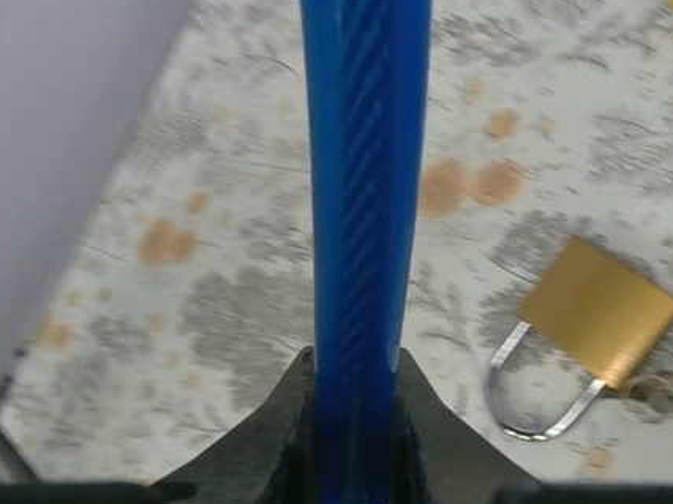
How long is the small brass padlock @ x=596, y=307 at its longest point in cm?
10.1 centimeters
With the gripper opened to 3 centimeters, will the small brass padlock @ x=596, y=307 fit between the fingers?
no
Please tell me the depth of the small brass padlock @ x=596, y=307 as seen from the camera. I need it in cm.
32.6 centimeters
